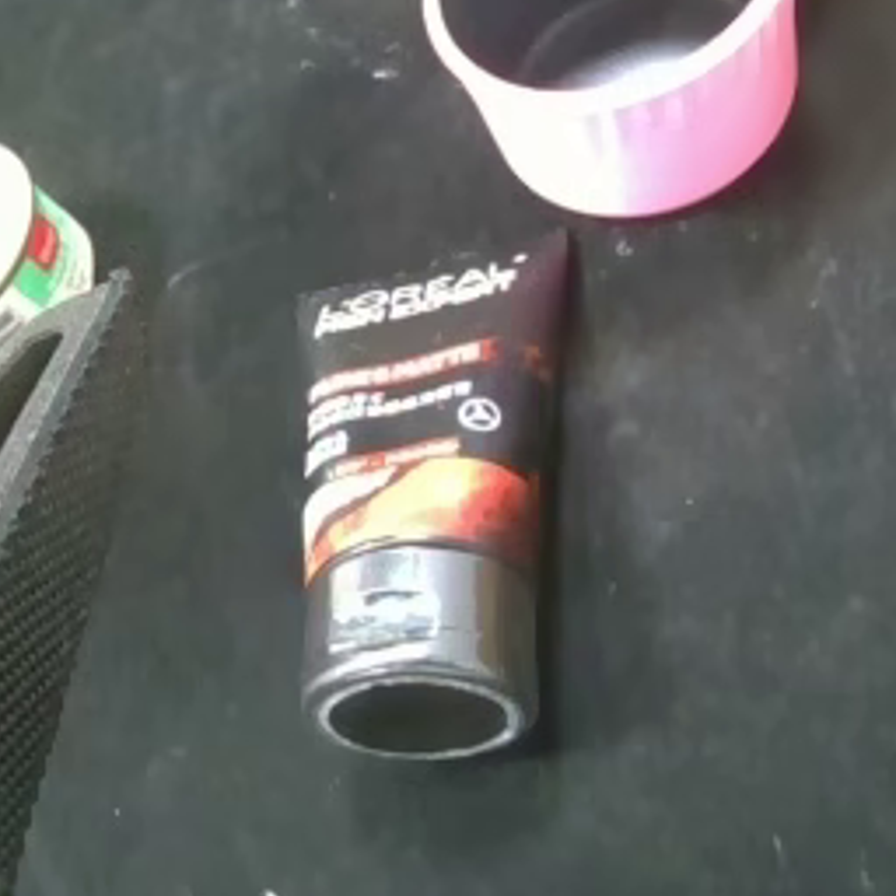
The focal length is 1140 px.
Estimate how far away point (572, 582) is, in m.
0.261
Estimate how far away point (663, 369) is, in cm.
27.5
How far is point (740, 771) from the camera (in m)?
0.233
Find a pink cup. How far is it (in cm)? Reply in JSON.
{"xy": [603, 1], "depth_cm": 32.6}
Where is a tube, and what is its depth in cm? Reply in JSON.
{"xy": [432, 344], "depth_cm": 27.5}
